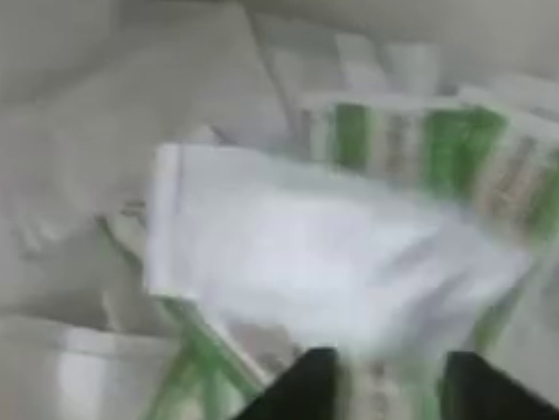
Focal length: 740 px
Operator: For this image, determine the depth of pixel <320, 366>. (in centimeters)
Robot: 9.7
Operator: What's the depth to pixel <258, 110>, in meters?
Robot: 0.170
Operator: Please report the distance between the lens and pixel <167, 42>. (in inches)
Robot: 7.0
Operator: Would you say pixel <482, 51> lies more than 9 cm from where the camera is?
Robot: Yes.
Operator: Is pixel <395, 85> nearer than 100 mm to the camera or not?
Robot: No.
